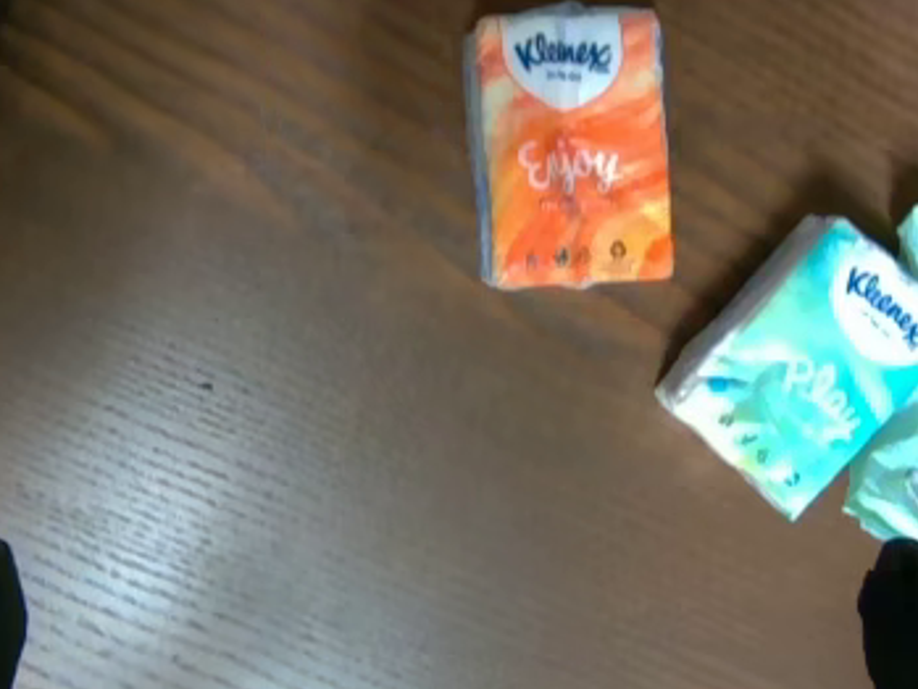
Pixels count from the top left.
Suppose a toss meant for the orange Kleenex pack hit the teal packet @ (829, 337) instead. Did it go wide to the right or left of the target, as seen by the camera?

right

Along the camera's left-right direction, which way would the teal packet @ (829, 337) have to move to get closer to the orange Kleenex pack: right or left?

left

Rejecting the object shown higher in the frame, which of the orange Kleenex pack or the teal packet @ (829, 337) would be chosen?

the teal packet

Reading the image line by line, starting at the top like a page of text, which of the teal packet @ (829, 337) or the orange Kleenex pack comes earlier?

the orange Kleenex pack

